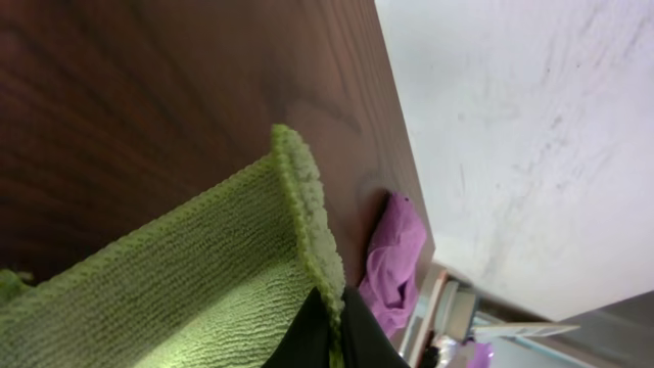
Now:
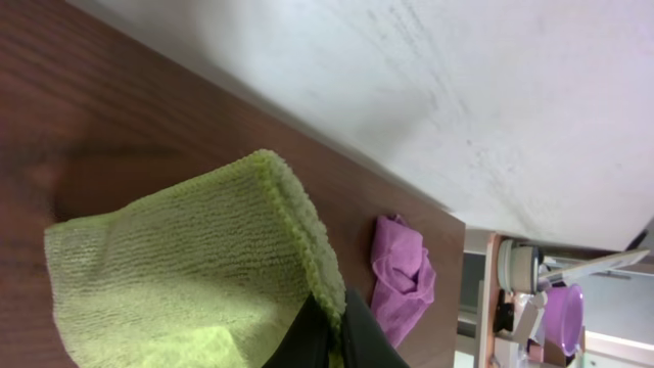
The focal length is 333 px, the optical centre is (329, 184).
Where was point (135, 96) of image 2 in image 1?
out of view
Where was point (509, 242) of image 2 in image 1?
[455, 284]
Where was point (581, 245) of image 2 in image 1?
[520, 306]
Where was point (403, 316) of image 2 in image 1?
hidden
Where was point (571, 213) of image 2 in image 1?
[555, 266]
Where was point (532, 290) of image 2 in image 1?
[464, 339]
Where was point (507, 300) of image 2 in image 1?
[434, 343]
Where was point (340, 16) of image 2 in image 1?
out of view
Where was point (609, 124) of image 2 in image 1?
out of view
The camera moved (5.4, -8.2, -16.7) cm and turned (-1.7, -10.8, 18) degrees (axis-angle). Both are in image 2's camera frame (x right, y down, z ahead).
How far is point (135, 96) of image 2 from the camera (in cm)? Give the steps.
In image 1: out of view, so can't triangulate
Estimated depth ≈ 23.2 cm
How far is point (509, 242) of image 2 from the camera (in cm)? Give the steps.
In image 1: (455, 284)
Lens distortion: small
With the camera's turn undone = (455, 284) rotated by (1.7, 10.8, -18) degrees = (558, 225)
Shift in x = 558 - 509 = 49 px
Pixels from centre = 558 - 329 = 229 px
Depth = (focal length · move right - pixels from centre · move ahead) / shift = (333 · 5.4 - 229 · (-16.7)) / 49 = (1798.2 - (-3824.3)) / 49 = 5622.5 / 49 = 114.7 cm
